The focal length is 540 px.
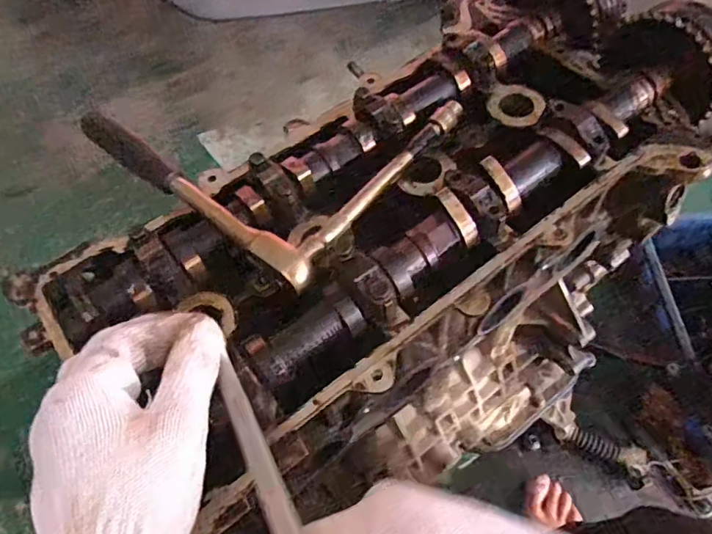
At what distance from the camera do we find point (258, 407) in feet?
0.905

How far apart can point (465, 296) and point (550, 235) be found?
0.226 feet

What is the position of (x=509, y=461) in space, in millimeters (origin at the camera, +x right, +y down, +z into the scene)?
(229, 292, 814)

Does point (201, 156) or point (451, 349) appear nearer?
point (451, 349)

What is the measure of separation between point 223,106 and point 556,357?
2.802ft

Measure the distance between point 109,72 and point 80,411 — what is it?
1194 millimetres

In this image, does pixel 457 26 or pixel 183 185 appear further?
pixel 457 26

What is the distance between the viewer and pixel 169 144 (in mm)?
1119

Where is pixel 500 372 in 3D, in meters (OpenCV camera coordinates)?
(0.154, 0.112, 0.579)

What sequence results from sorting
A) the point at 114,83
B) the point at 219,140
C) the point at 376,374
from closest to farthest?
the point at 376,374 → the point at 219,140 → the point at 114,83

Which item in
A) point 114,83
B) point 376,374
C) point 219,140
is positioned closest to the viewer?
point 376,374

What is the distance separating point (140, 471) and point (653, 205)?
0.399 metres

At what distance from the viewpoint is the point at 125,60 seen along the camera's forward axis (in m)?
1.228

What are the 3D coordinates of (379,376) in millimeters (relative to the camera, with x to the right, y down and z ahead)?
(13, 60, 297)

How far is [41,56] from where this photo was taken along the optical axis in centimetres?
116.5

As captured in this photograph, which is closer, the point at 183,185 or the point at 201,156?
the point at 183,185

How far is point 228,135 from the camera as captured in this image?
1099mm

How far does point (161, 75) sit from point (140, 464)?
1.199 m

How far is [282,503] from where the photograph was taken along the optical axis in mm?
239

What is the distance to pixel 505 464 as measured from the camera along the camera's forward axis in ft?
2.667

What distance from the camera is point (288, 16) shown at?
1.201 m

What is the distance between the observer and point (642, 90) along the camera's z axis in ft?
1.192

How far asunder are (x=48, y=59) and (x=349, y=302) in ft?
3.830
